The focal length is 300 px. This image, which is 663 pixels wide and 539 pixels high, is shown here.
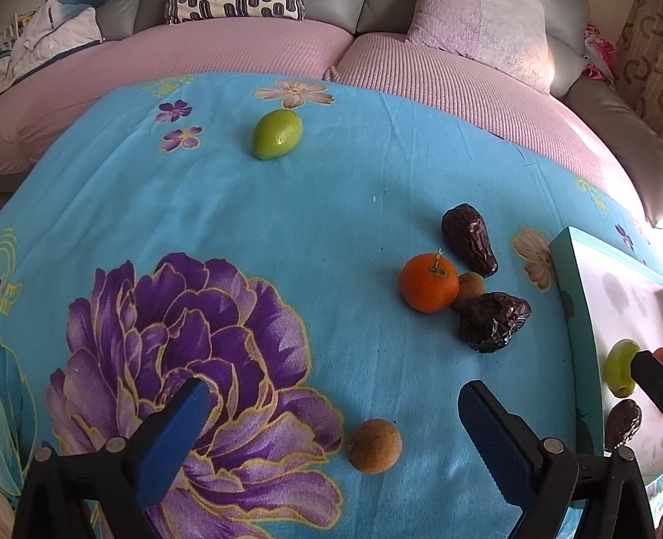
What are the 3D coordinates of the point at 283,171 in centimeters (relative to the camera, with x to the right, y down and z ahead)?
(-3.7, -7.8, 22.7)

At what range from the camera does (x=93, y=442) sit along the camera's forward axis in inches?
4.06

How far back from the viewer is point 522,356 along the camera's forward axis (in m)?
0.167

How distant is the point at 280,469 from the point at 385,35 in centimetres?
88.0

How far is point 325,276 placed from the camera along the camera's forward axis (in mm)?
179

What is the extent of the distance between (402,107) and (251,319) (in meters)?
0.297

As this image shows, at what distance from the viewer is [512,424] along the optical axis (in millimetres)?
68

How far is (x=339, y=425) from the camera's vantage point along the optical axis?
5.30 inches

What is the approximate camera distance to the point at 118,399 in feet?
0.390

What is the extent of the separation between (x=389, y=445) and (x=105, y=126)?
15.17 inches

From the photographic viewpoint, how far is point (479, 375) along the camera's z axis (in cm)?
15.7

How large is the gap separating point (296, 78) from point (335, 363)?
0.346 meters

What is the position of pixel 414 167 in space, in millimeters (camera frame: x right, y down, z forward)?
(74, -93, 253)

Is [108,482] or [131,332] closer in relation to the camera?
[108,482]

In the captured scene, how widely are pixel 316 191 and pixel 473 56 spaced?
658 mm

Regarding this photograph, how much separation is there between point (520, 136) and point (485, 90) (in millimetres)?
131

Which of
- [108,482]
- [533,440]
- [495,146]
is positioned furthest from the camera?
[495,146]

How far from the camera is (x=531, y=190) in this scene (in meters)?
0.274

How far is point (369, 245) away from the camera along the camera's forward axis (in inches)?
7.78

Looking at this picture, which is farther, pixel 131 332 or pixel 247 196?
pixel 247 196

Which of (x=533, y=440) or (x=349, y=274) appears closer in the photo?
(x=533, y=440)

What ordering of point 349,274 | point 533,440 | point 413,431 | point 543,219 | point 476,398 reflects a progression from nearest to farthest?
point 533,440
point 476,398
point 413,431
point 349,274
point 543,219

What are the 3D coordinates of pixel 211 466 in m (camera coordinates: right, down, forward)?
(-0.058, 0.092, 0.113)
